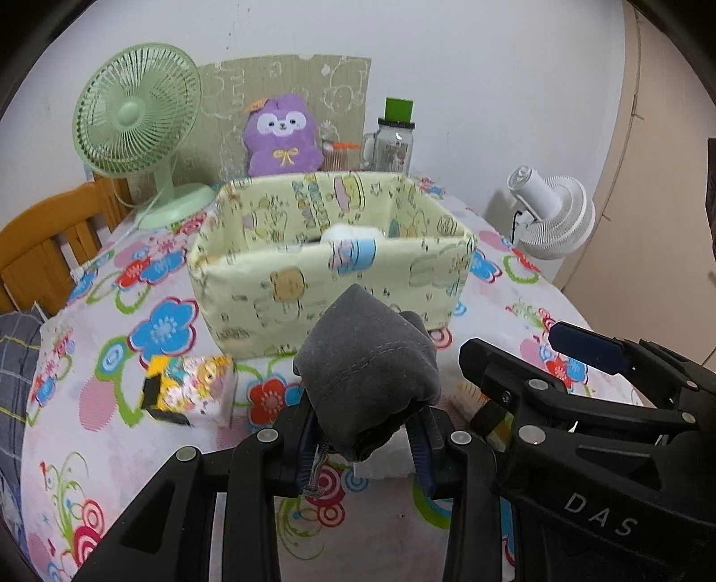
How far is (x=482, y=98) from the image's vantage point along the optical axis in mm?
509

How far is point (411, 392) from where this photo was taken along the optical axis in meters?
0.084

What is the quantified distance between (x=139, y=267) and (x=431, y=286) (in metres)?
0.369

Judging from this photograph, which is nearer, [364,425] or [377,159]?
[364,425]

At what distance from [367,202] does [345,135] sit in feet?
1.204

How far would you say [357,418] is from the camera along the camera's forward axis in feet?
0.268

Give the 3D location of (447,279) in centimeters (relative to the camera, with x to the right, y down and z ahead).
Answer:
(6.5, -2.5, 19.7)

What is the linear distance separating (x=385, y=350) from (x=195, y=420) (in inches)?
5.89

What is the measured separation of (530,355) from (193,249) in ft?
0.978

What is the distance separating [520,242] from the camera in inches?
27.50

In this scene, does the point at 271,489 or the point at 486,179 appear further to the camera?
the point at 486,179

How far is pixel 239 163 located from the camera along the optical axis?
0.495m

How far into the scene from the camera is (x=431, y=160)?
623 millimetres

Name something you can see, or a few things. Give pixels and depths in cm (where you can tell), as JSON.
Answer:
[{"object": "green desk fan", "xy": [134, 112]}, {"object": "wooden chair", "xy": [40, 242]}, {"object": "purple plush", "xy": [282, 134], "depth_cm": 39.8}, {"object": "green lid", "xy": [399, 110], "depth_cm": 40.4}, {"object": "grey drawstring pouch", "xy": [367, 372], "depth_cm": 8.7}, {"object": "yellow patterned pack", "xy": [193, 390], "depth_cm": 16.1}]

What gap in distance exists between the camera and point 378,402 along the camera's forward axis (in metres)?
0.083

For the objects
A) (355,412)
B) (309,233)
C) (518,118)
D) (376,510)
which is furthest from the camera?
(518,118)

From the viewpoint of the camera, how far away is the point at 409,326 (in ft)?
0.330

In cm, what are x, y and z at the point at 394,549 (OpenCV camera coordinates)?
(2.0, 14.3, 12.0)
